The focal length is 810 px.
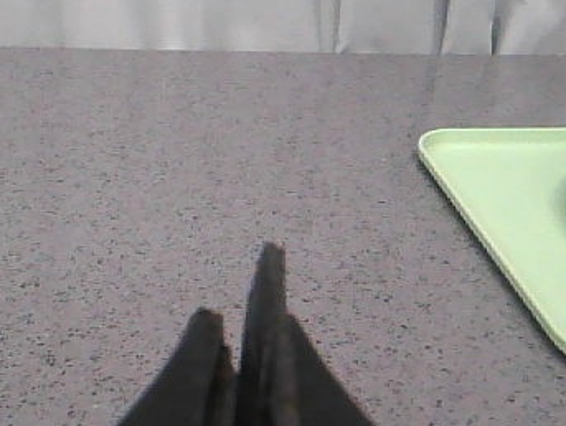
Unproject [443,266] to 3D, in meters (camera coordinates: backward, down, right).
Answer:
(-0.480, 0.031, 0.094)

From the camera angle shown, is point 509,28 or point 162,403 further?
point 509,28

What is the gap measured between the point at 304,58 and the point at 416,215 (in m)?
0.30

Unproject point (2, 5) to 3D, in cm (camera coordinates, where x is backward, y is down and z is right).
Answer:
(-72.1, -18.8, -25.4)

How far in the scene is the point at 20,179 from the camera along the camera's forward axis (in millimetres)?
526

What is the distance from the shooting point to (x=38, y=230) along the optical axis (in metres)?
0.48

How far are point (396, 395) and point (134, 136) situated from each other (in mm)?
304

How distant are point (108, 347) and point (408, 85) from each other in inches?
17.28

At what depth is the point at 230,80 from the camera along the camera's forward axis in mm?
711

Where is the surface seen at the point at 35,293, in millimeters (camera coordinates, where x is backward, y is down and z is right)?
(-425, 42, -131)

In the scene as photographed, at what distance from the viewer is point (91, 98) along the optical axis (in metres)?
0.65

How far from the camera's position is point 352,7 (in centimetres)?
77.8

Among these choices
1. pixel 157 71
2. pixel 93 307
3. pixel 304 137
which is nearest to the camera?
pixel 93 307

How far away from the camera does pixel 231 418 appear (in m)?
0.11

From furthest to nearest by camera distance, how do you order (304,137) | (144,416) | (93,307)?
(304,137)
(93,307)
(144,416)

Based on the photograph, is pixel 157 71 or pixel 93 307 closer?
pixel 93 307

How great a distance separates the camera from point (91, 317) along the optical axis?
0.41 meters

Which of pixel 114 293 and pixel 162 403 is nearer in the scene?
pixel 162 403

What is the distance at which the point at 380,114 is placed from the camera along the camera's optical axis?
672 millimetres

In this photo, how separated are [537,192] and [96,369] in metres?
0.33

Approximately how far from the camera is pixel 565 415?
38.2 centimetres

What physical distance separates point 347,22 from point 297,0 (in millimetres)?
54

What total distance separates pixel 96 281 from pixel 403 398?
174mm
